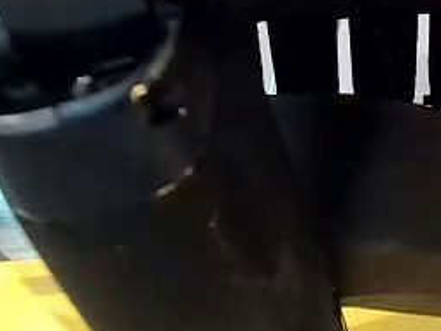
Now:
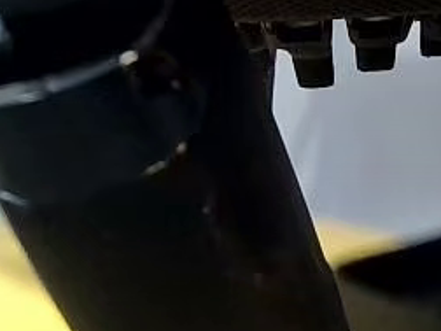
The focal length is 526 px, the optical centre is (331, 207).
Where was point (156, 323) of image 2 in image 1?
on the gripper
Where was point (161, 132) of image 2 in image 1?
on the gripper
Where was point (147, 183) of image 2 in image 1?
on the gripper
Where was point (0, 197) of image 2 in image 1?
on the gripper
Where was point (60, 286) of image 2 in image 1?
on the gripper
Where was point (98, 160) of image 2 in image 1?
on the gripper
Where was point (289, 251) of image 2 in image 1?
on the gripper
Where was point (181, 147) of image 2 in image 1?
on the gripper
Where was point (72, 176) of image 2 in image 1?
on the gripper
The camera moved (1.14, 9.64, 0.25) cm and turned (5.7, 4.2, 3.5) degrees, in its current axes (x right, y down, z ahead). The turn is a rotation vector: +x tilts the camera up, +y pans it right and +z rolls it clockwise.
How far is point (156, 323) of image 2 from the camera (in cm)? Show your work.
In image 1: it moves with the camera, so can't triangulate
Depth ≈ 6.4 cm
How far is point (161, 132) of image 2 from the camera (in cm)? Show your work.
In image 1: it moves with the camera, so can't triangulate
Depth ≈ 5.4 cm
